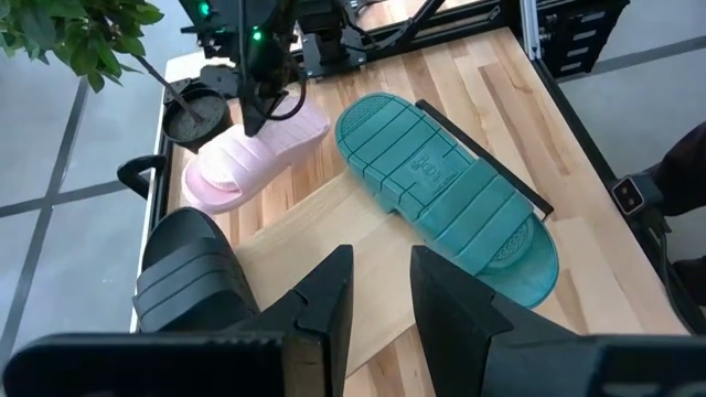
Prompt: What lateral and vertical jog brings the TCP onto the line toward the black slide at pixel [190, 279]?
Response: Left 16.1 centimetres / down 12.2 centimetres.

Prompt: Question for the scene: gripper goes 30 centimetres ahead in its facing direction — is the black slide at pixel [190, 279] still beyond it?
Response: No.

